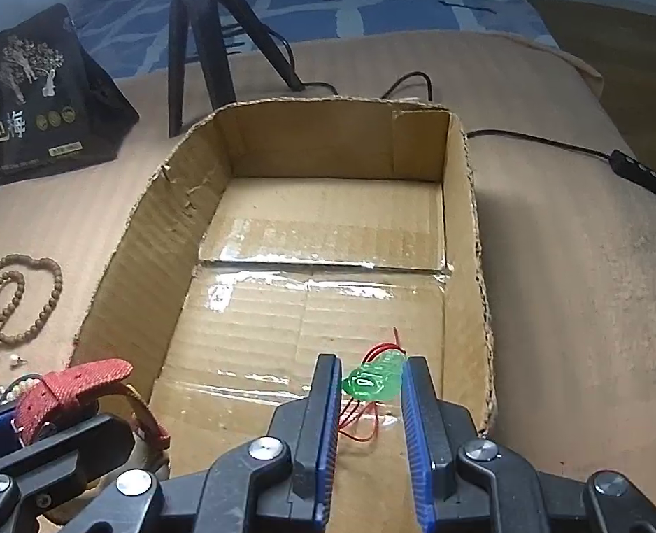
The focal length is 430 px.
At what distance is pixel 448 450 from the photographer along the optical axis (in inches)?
3.08

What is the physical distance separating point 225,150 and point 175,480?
0.834 ft

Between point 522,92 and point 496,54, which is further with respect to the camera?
point 496,54

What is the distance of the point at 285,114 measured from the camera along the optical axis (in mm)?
268

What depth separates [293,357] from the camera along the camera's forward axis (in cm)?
22.5

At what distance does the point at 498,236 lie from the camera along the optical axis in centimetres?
25.6

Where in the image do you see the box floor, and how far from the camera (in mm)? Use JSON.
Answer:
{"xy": [332, 259], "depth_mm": 256}

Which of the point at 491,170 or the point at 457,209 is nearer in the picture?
the point at 457,209

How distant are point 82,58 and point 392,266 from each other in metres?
0.318

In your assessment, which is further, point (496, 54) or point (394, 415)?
point (496, 54)

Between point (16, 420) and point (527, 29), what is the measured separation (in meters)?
0.598

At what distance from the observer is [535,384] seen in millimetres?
199

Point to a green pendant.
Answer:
(375, 381)

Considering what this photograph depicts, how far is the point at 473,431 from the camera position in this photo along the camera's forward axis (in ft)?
0.283

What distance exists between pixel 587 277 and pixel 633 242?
0.181ft

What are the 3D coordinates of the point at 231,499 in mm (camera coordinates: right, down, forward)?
(-18, 41, 67)

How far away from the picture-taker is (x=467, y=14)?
48.0 centimetres

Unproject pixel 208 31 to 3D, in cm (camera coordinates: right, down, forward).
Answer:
(-8.7, -16.3, 26.1)

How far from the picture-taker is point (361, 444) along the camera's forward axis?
0.624 ft
